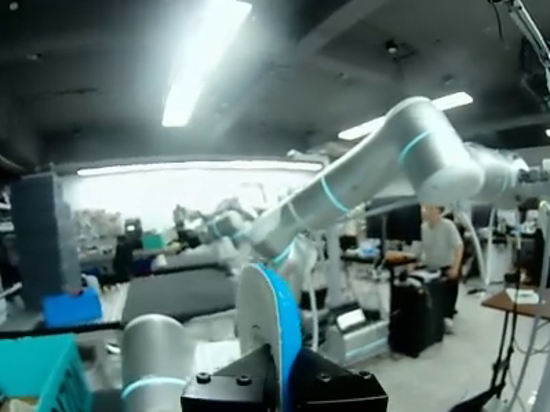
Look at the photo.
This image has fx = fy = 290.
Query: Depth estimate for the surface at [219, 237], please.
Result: 56.9 in
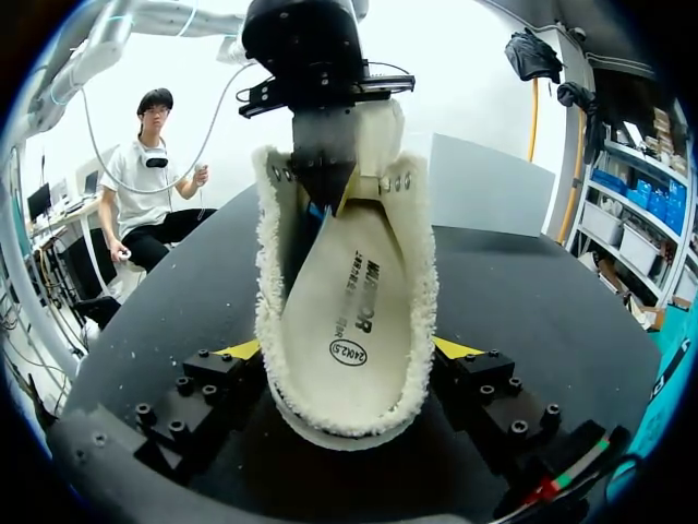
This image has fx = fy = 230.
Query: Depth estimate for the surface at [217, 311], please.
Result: 5.9 in
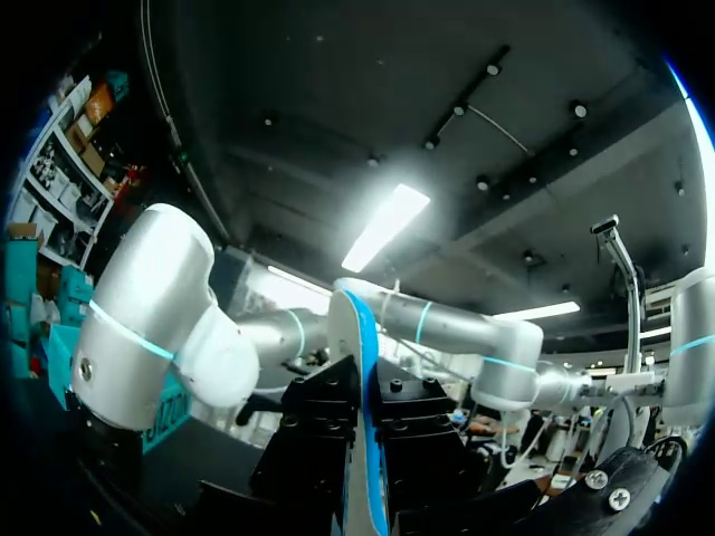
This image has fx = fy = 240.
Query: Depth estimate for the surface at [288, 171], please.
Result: 101.8 in
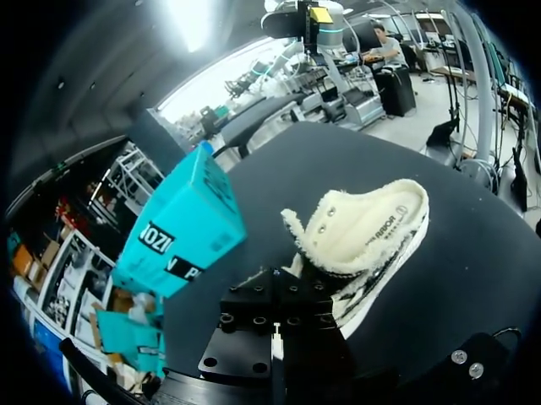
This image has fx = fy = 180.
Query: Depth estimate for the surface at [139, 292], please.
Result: 54.4 in
